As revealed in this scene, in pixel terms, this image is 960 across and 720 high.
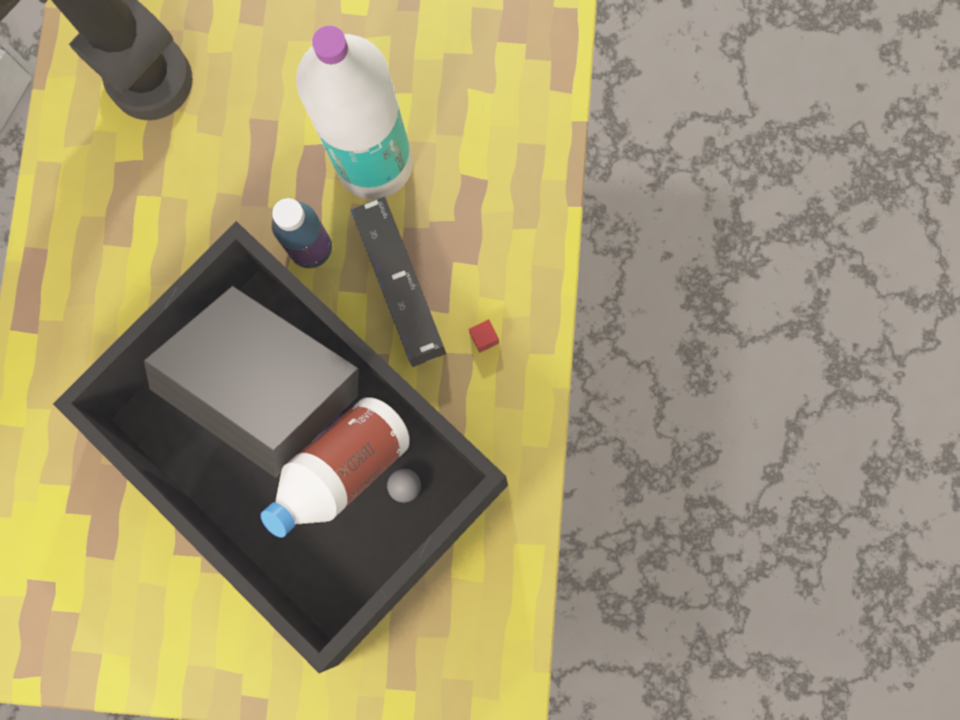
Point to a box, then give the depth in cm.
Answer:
[398, 282], 129.8 cm

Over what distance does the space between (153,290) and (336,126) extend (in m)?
0.341

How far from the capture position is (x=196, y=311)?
1295 millimetres

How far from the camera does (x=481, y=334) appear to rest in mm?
1304

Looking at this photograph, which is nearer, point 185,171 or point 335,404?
point 335,404

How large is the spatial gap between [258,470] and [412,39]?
0.522 m

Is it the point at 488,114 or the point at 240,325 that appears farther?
the point at 488,114

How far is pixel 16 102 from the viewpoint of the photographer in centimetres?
221.8

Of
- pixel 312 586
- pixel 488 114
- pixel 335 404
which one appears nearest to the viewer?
pixel 335 404

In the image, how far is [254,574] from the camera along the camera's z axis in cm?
123.4

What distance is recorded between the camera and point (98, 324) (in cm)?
135.1

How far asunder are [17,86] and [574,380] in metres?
1.140

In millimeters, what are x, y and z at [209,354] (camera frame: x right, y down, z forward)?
(-263, -5, 1176)

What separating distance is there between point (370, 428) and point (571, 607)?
95.8 cm

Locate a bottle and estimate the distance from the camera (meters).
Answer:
(337, 466), 1.138 meters

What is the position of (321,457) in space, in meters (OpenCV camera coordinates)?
(-0.149, 0.092, 1.139)

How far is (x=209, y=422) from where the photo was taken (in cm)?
116.5

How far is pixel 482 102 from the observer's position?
54.27 inches

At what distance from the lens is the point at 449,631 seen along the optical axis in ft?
4.177
